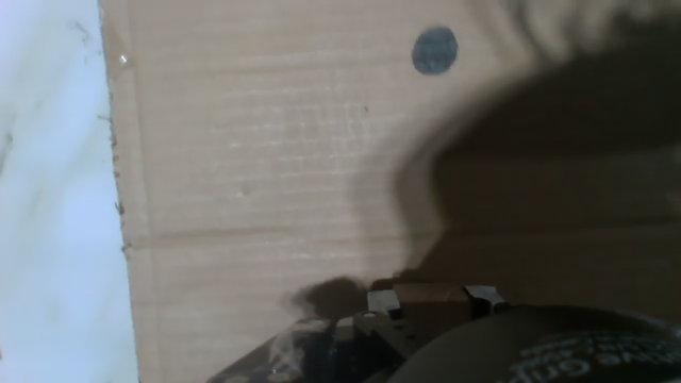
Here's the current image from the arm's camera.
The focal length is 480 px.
Report the depth value at the cardboard at (266, 160). In cm, please. A rough figure will do.
Answer:
Around 23 centimeters.
